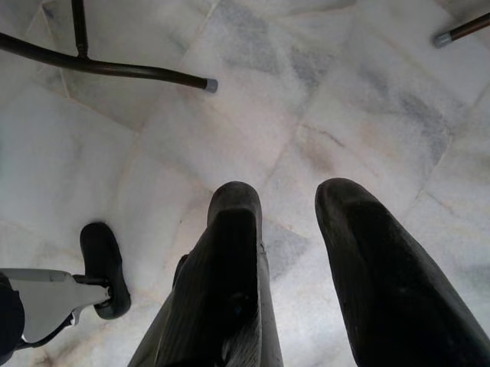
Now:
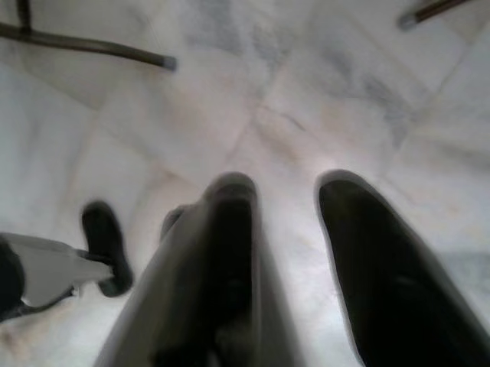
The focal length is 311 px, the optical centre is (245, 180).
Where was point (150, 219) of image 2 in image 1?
[192, 239]
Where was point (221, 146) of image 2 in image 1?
[262, 164]
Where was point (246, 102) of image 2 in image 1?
[285, 121]
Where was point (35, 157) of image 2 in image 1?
[78, 179]
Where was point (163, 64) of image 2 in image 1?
[203, 86]
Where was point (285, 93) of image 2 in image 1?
[324, 111]
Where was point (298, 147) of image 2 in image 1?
[338, 163]
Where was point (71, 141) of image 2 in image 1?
[114, 162]
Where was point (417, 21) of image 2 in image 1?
[452, 39]
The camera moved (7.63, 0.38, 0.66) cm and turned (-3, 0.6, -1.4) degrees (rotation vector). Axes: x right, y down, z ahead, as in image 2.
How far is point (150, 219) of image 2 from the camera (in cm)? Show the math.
In image 1: (192, 239)
Lens distortion: small
Without the rotation = (192, 239) rotated by (3, -0.6, 1.4) degrees = (188, 221)
Disparity in x = 188 - 150 = 38 px
Pixels from centre = 188 - 245 = -57 px
Depth = (focal length * move right - pixels from centre * move ahead) / disparity = (311 * 7.63 - (-57) * 0.66) / 38 = (2372.93 - (-37.62)) / 38 = 2410.55 / 38 = 63.4 cm
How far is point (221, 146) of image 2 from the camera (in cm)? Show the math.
In image 1: (262, 164)
Lens distortion: small
Without the rotation = (262, 164) rotated by (3, -0.6, 1.4) degrees = (259, 148)
Disparity in x = 259 - 221 = 38 px
Pixels from centre = 259 - 245 = 14 px
Depth = (focal length * move right - pixels from centre * move ahead) / disparity = (311 * 7.63 - 14 * 0.66) / 38 = (2372.93 - 9.24) / 38 = 2363.69 / 38 = 62.2 cm
